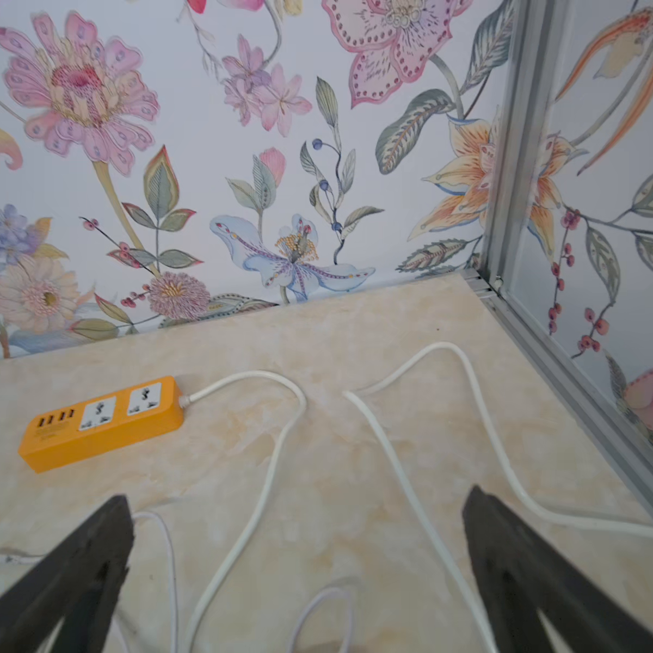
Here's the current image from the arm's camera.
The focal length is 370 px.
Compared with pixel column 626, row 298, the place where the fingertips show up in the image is lower.
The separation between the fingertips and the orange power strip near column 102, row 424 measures 35.2 centimeters.
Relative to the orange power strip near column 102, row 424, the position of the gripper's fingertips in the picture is lower.
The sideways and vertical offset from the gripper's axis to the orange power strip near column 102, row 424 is 20.7 centimeters left and 17.5 centimeters down.
